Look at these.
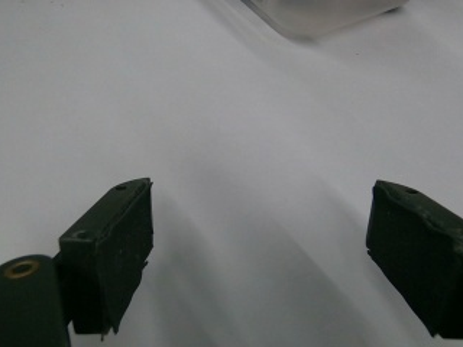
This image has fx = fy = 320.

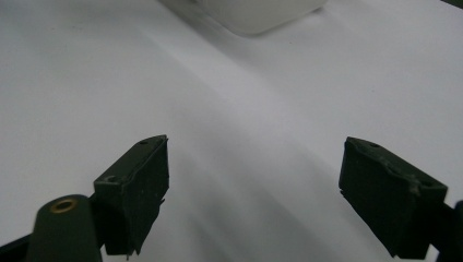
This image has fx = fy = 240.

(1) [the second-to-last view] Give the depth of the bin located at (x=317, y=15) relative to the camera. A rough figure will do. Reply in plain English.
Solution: Maybe 19 cm.
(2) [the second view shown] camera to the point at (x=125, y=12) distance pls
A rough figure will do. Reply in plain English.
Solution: Estimated at 22 cm.
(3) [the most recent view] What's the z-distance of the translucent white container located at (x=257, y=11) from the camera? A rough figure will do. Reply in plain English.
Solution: I'd estimate 20 cm.
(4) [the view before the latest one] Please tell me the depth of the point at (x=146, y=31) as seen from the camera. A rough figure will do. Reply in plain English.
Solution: The depth is 18 cm.
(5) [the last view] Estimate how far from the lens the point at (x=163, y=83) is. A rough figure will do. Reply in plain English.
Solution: It's about 17 cm away.
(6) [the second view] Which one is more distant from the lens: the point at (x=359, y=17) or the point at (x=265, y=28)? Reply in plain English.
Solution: The point at (x=359, y=17) lies farther out.
